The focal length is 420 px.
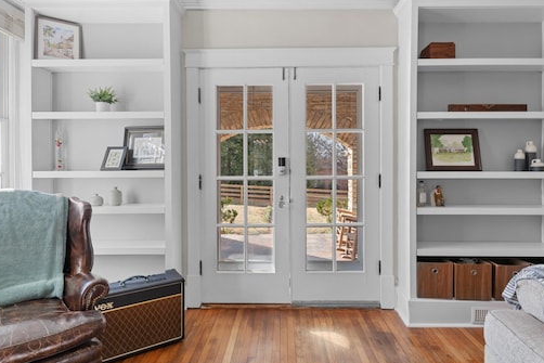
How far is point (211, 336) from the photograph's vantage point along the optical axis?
2.96 meters

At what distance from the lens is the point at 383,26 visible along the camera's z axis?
341 centimetres

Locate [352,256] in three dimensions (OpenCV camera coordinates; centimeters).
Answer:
(67, 62, 351)

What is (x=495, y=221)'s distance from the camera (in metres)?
3.42

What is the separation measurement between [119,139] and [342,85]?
6.16ft

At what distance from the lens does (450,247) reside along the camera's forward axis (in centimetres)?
318

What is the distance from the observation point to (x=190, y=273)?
353 centimetres

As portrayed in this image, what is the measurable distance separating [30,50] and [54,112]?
0.47 meters

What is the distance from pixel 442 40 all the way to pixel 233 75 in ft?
5.67

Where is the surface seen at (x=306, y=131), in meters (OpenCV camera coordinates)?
(0.28, -0.41, 3.45)

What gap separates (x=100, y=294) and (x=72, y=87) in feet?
6.67

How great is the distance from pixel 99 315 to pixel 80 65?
2.02 m

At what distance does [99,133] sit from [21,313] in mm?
1807

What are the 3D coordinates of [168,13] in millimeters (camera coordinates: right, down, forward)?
(-776, -1263, 3165)

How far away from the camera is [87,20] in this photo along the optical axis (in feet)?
11.0

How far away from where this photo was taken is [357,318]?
129 inches

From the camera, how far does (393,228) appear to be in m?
3.47

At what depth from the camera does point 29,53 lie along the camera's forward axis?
10.4 feet
